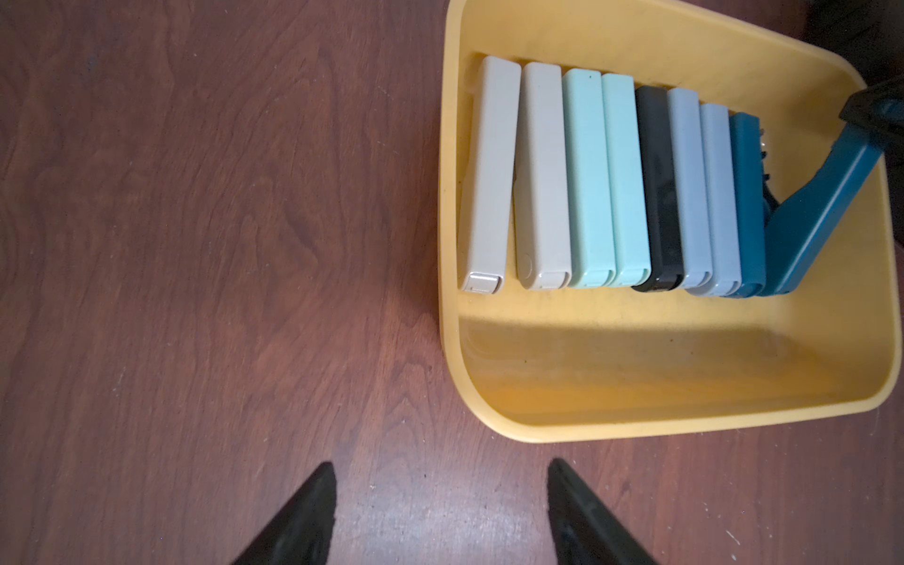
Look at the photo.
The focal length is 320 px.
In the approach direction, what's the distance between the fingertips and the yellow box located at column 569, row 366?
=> Roughly 5.0 inches.
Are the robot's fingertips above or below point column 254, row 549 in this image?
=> Above.
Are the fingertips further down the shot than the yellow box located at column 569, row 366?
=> Yes.
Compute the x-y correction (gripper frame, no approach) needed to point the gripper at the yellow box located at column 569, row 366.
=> Right 3.7 inches, down 2.8 inches.
